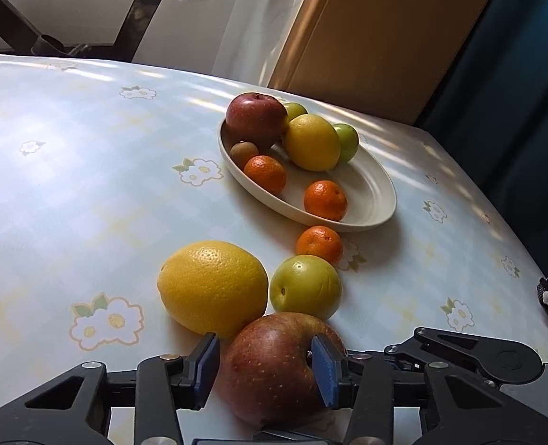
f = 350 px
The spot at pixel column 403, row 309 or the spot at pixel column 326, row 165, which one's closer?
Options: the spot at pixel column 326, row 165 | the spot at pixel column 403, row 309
the spot at pixel column 403, row 309
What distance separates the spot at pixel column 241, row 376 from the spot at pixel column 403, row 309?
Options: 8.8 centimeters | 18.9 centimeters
18.9 centimeters
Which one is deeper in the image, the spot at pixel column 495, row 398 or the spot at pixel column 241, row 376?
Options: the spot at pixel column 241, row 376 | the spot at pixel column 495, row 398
the spot at pixel column 241, row 376
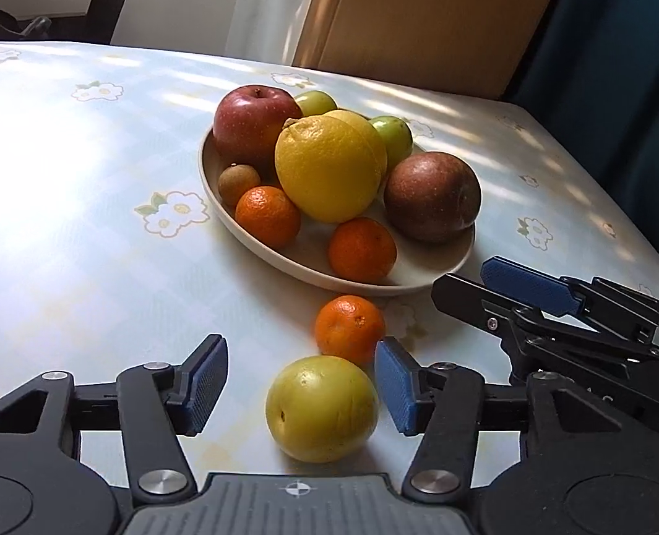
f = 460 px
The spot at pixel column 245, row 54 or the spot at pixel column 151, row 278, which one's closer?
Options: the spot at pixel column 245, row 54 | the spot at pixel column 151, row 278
the spot at pixel column 151, row 278
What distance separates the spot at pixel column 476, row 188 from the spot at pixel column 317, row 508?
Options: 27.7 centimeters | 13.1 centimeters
27.7 centimeters
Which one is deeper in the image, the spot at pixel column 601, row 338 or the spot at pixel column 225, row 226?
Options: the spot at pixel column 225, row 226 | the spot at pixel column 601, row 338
the spot at pixel column 225, row 226
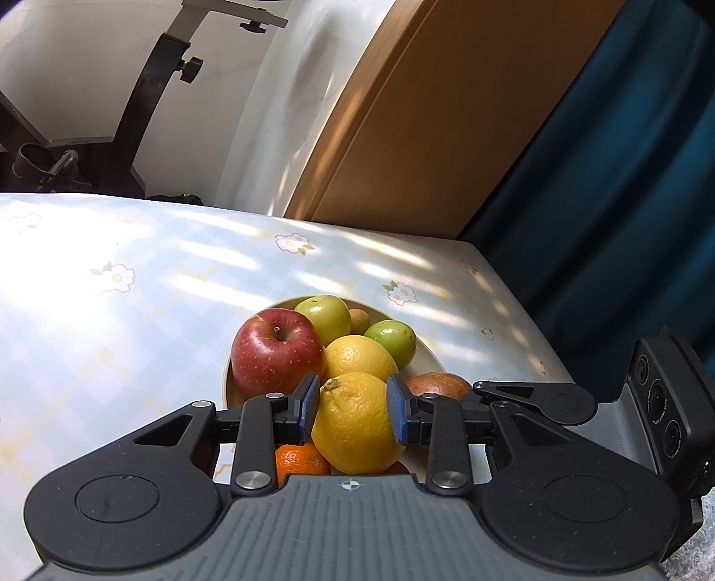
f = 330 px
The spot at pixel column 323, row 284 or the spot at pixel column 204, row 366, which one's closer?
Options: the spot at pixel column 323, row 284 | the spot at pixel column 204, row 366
the spot at pixel column 204, row 366
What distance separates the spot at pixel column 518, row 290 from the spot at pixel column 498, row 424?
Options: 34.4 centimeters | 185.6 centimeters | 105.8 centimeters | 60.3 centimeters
60.3 centimeters
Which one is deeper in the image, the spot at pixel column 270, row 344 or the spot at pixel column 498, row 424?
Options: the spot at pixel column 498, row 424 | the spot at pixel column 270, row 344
the spot at pixel column 270, row 344
